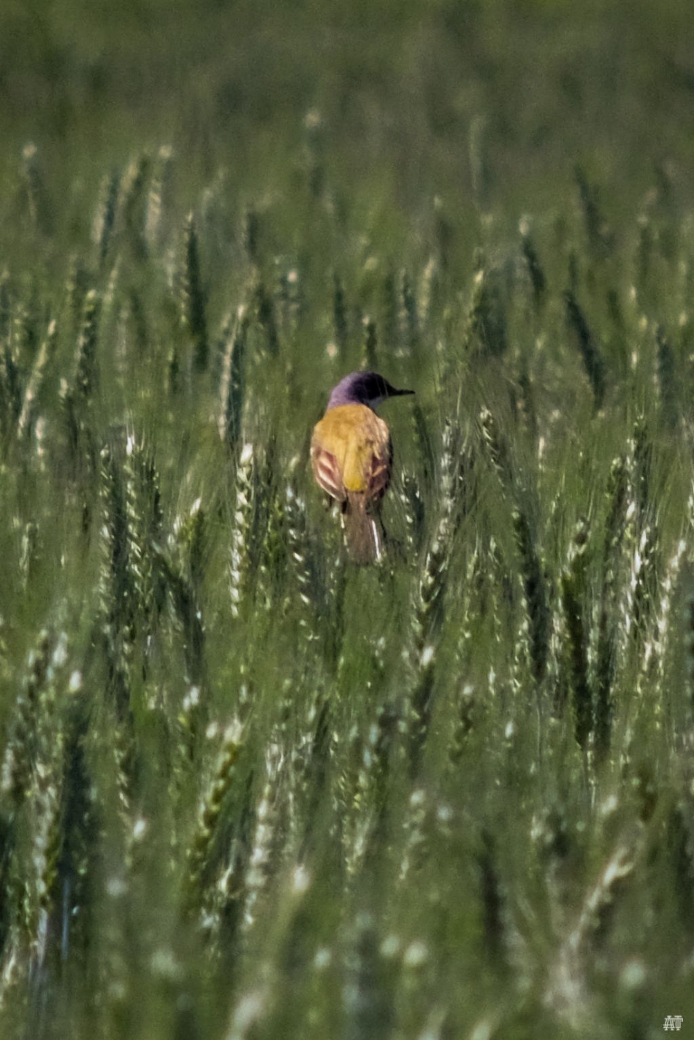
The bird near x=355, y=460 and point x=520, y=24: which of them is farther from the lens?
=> point x=520, y=24
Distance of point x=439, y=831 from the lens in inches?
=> 31.0
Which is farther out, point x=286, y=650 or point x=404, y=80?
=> point x=404, y=80
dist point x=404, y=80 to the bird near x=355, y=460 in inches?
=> 22.3
